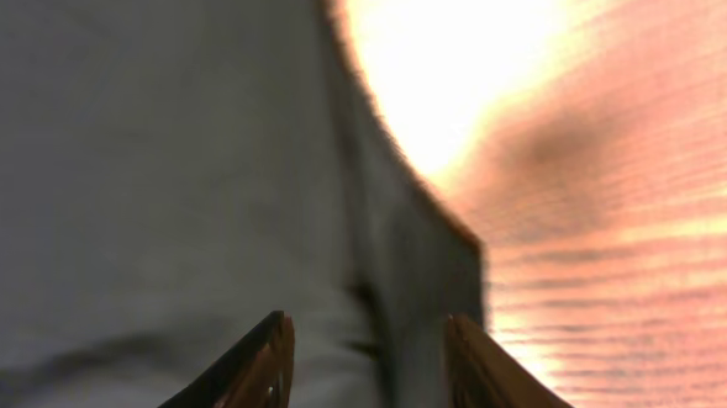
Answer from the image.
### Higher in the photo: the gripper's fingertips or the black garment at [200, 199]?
The black garment at [200, 199].

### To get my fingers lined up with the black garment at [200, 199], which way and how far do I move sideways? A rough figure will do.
8 cm to the left.

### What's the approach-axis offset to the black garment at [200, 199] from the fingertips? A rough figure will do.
About 10 cm.

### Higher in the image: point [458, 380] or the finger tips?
The finger tips.

